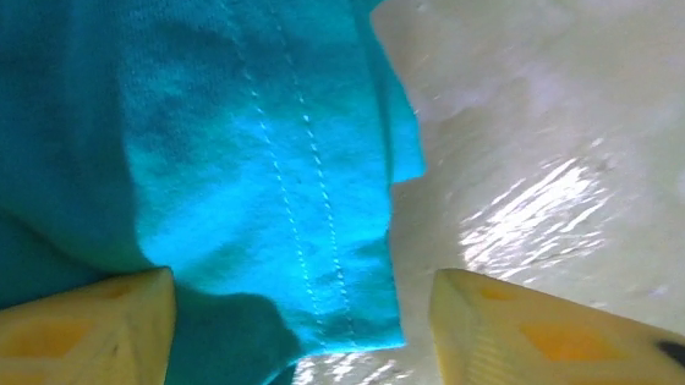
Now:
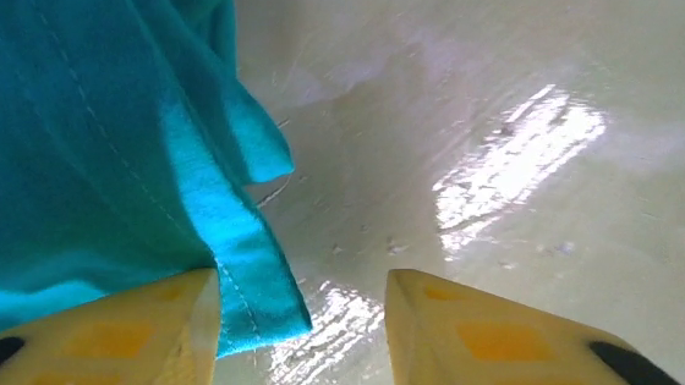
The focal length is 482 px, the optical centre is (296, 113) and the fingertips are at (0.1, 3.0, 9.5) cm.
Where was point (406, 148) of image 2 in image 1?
[506, 175]
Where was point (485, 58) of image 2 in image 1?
[587, 96]
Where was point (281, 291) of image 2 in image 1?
[387, 301]
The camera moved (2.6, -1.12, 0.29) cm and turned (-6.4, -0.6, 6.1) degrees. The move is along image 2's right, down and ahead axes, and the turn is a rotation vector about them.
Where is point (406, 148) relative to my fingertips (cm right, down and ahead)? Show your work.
Match in image 1: (506, 175)
Lens distortion: small
Without the rotation = (506, 175) rotated by (6.4, 0.6, -6.1) degrees = (513, 98)
Shift in x = 513 - 406 = 107 px
Pixels from centre = 513 - 296 = 217 px
Depth = (focal length · move right - pixels from centre · move ahead) / shift = (482 · 2.6 - 217 · 0.29) / 107 = (1253.2 - 62.93) / 107 = 1190.27 / 107 = 11.1 cm
Right of the camera = (x - centre x) · depth / focal length = (406 - 296) · 11.1 / 482 = 2.5 cm
Down from the camera = (y - centre y) · depth / focal length = (148 - 113) · 11.1 / 482 = 0.8 cm
From the fingertips = (right, down, depth) - fingertips = (2.5, 0.8, 11.1) - (0.1, 3.0, 9.5) = (2.4, -2.2, 1.6) cm
Is that point where the fingertips would close? no
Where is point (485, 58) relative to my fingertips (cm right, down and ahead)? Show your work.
Match in image 1: (587, 96)
Lens distortion: small
Without the rotation = (587, 96) rotated by (6.4, 0.6, -6.1) degrees = (592, 10)
Shift in x = 592 - 485 = 107 px
Pixels from centre = 592 - 296 = 296 px
Depth = (focal length · move right - pixels from centre · move ahead) / shift = (482 · 2.6 - 296 · 0.29) / 107 = (1253.2 - 85.84) / 107 = 1167.36 / 107 = 10.9 cm
Right of the camera = (x - centre x) · depth / focal length = (485 - 296) · 10.9 / 482 = 4.3 cm
Down from the camera = (y - centre y) · depth / focal length = (58 - 113) · 10.9 / 482 = -1.2 cm
From the fingertips = (right, down, depth) - fingertips = (4.3, -1.2, 10.9) - (0.1, 3.0, 9.5) = (4.2, -4.2, 1.4) cm
Is that point where the fingertips would close? no
